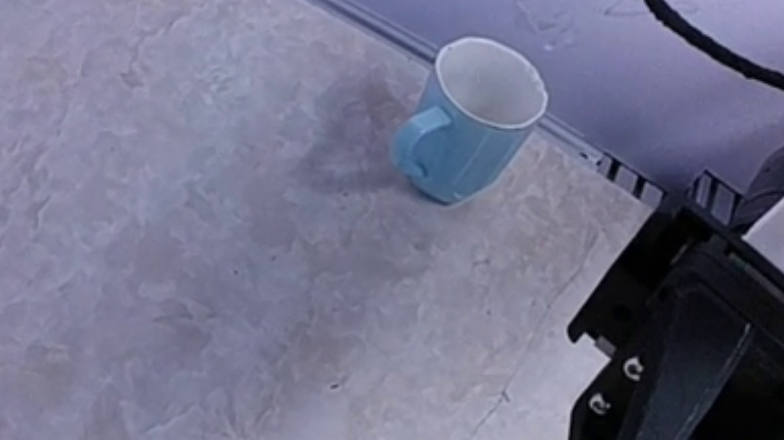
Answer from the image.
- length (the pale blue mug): 12.6 centimetres
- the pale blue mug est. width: 7.4 centimetres
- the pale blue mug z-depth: 46.3 centimetres
